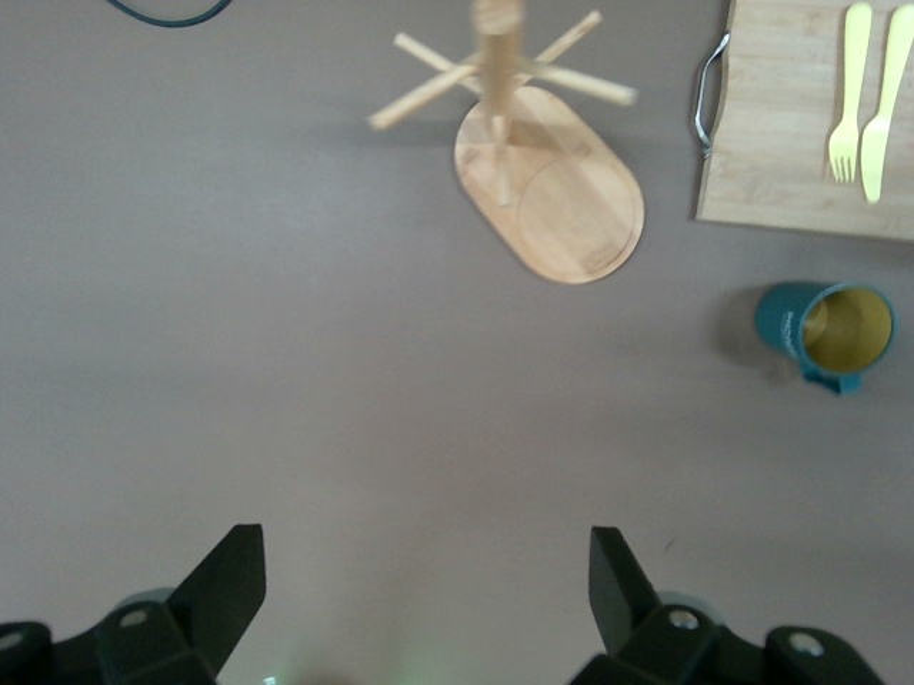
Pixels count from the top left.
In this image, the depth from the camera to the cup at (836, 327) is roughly 22 in.
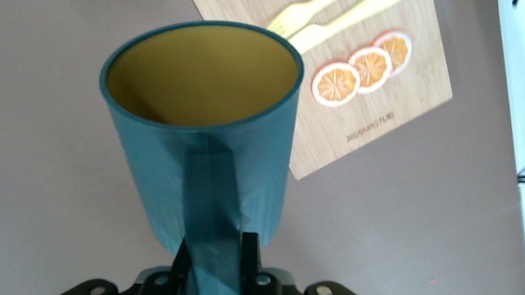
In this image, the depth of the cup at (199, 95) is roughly 8 in.
